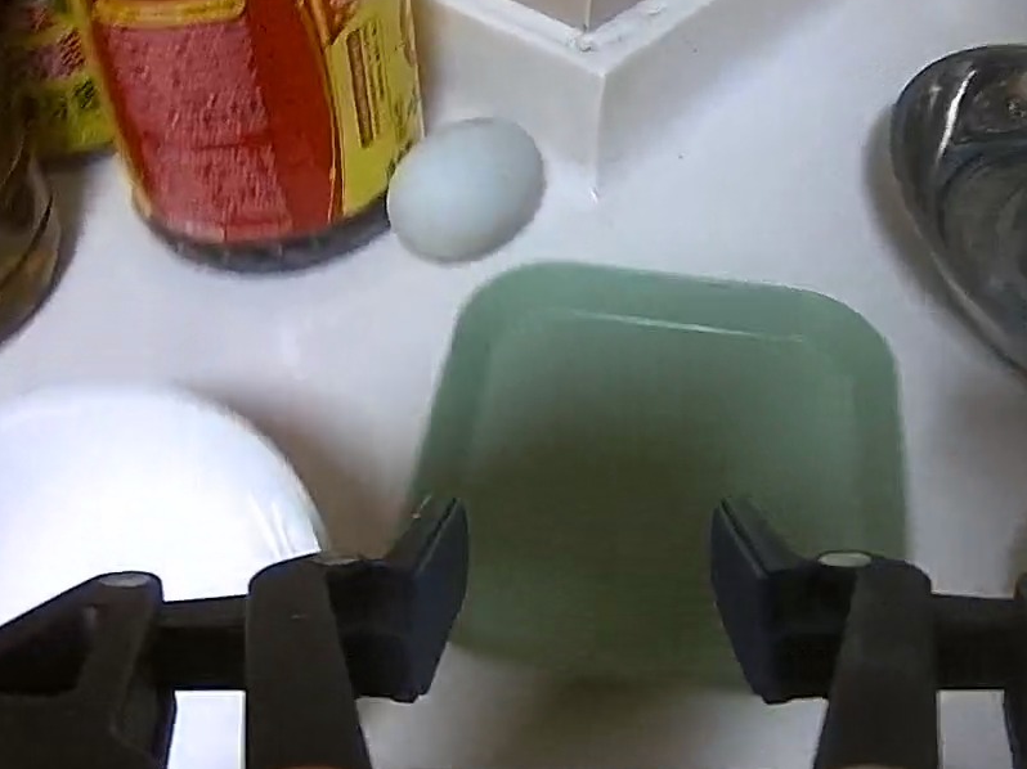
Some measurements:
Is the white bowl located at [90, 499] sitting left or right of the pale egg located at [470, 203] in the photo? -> Left
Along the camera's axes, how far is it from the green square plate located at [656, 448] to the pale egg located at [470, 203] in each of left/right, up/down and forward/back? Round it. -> 6 cm to the left; 8 cm up; 3 cm forward
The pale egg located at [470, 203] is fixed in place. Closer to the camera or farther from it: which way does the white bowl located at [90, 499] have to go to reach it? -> Farther
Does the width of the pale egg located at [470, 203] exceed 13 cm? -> No
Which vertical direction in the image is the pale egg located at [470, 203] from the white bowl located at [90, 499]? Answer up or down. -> Up
